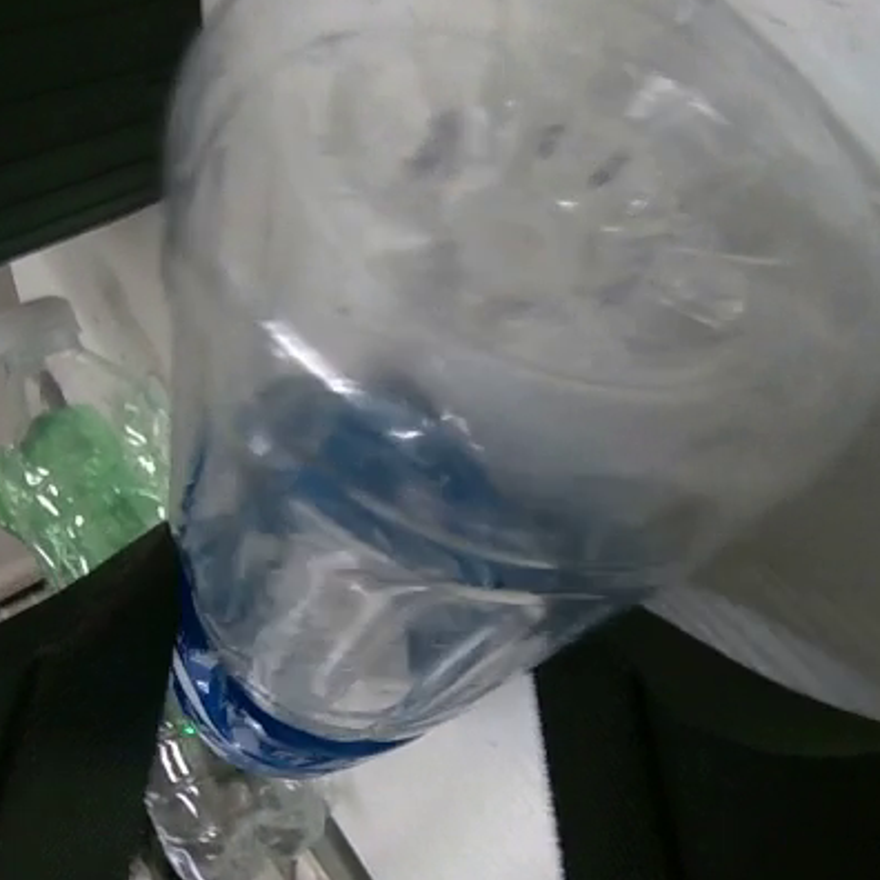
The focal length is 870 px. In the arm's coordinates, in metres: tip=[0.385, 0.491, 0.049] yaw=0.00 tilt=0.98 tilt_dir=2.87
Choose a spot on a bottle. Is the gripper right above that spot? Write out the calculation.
Bottle: pixel (76, 487)
Where the gripper would land: (493, 473)
Error right in the image ≈ -0.207 m
Error up in the image ≈ -0.135 m
Image right, in the arm's axes = (cos(yaw), sin(yaw)) = (cos(0.00), sin(0.00)) = (1.000, 0.000)
Image up, in the arm's axes = (-sin(yaw), cos(yaw)) = (0.000, 1.000)
Move = error right × image right + error up × image up = -0.207 × (1.000, 0.000) + (-0.135) × (0.000, 1.000) = (-0.207, -0.135) m
Target = tip + move = (0.385, 0.491) + (-0.207, -0.135) = (0.178, 0.356) m
Distance to move = √((-0.207)² + (-0.135)²) = 0.247 m
Lined up (within 0.02 m)? 0.247 ≥ 0.02, so no
